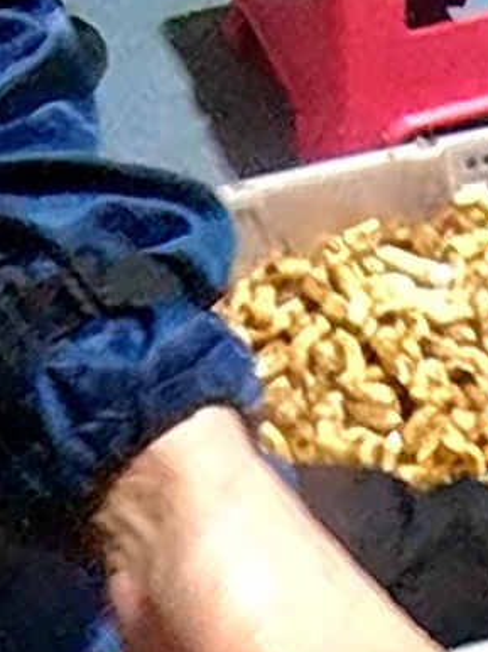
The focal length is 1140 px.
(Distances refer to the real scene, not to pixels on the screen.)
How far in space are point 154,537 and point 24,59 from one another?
15.1cm

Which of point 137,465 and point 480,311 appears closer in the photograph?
point 137,465

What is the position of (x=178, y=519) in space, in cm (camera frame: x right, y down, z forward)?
(-1.6, 4.6, 27.3)

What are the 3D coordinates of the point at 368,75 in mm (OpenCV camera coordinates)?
(114, -227, 1037)

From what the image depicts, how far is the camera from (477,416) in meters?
0.830

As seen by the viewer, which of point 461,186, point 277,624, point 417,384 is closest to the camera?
point 277,624

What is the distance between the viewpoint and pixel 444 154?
0.904 meters

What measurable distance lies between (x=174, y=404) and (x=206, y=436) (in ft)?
0.037

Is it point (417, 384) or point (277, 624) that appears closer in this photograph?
point (277, 624)

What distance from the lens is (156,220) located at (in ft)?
1.102

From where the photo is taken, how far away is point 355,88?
1.066 m

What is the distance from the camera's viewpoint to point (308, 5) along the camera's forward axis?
3.698 ft

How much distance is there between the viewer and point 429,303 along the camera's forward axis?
34.88 inches

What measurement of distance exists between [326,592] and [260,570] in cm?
1.6

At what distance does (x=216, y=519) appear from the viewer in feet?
0.883

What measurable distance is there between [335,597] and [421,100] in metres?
0.829

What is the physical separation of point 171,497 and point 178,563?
17 mm

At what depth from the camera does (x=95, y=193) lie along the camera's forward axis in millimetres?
331

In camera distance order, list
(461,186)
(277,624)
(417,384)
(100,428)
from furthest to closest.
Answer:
(461,186) > (417,384) > (100,428) > (277,624)

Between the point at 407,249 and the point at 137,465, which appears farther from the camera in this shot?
the point at 407,249

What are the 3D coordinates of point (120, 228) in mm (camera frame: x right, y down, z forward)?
(-35, -27, 329)

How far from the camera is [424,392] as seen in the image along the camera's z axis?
839 millimetres

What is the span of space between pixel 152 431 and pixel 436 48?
2.644 feet
